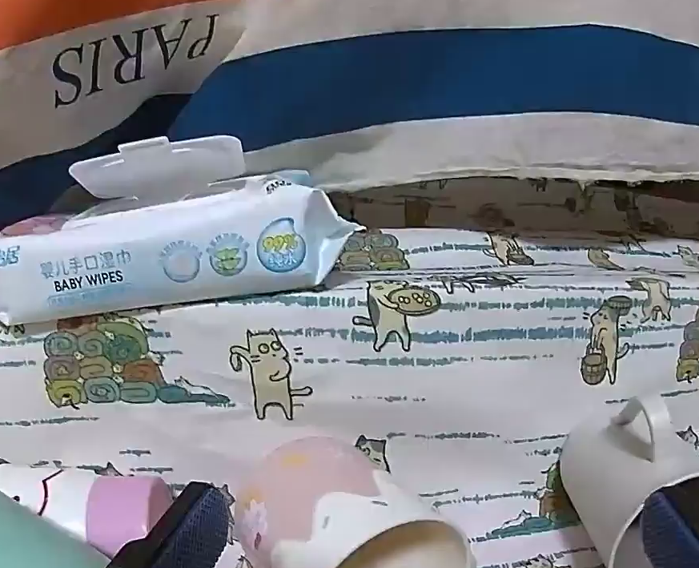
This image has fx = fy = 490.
Find the distance between the small pink-capped cup at column 98, row 507 and the camera.
A. 0.349 metres B. 0.125 metres C. 0.209 metres D. 0.583 metres
C
Distance of point column 156, row 187 relative to the handle at column 659, row 426?
A. 0.308 metres B. 0.636 metres
A
Say how far the small pink-capped cup at column 98, row 507 is from the pink-and-white cup at column 346, row 555.
A. 0.075 metres B. 0.258 metres C. 0.041 metres D. 0.140 metres
D
Depth of the pink-and-white cup at column 346, row 555 from the viewer?
A. 0.156 metres B. 0.084 metres
A
At what distance from the camera does the handle at column 659, row 426 appear?
A. 0.197 metres B. 0.338 metres C. 0.067 metres D. 0.115 metres
A
Give the 3D distance separating point column 34, row 151 and point column 608, row 416.
A. 0.395 metres B. 0.262 metres
A
